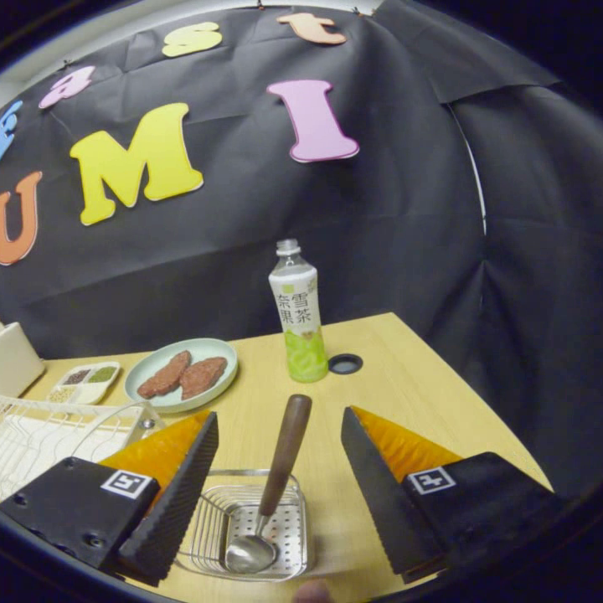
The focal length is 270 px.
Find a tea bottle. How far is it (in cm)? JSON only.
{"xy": [299, 318], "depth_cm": 33.9}
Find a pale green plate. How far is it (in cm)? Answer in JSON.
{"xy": [218, 352], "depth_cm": 47.6}
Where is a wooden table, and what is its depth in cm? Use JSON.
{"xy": [406, 394], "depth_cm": 29.5}
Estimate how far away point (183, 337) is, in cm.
64.1
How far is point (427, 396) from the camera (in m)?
0.279
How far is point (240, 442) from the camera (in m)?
0.260
